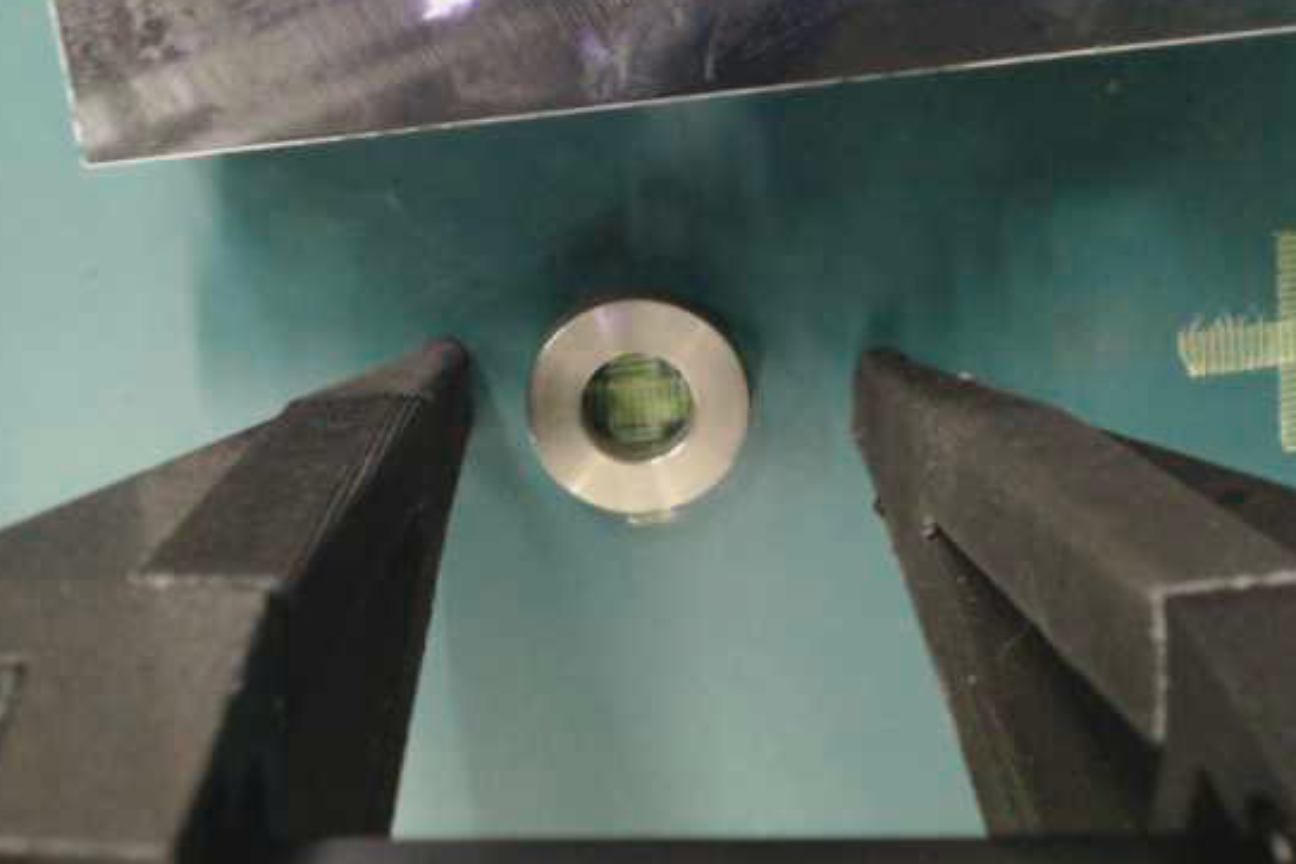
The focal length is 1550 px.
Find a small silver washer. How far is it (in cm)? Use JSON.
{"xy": [640, 406], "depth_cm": 16.8}
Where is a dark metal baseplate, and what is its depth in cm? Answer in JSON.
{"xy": [547, 1], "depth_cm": 13.4}
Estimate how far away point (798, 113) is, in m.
0.160
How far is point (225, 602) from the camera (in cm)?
8.7
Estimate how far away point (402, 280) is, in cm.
16.6
